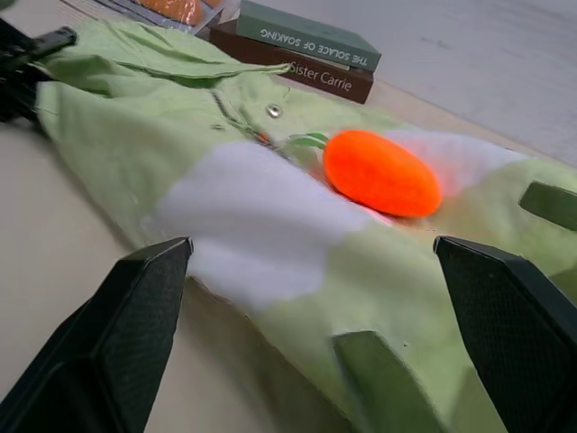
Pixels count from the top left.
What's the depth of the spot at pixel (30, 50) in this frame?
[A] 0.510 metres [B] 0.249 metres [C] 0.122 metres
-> [B] 0.249 metres
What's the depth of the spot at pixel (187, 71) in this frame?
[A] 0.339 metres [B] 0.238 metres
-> [A] 0.339 metres
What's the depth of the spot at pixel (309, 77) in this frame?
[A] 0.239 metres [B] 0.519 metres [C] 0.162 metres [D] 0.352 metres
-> [B] 0.519 metres
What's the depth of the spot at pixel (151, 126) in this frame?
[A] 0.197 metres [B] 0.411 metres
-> [A] 0.197 metres
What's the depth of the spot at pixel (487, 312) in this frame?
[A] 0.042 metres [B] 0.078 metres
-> [B] 0.078 metres
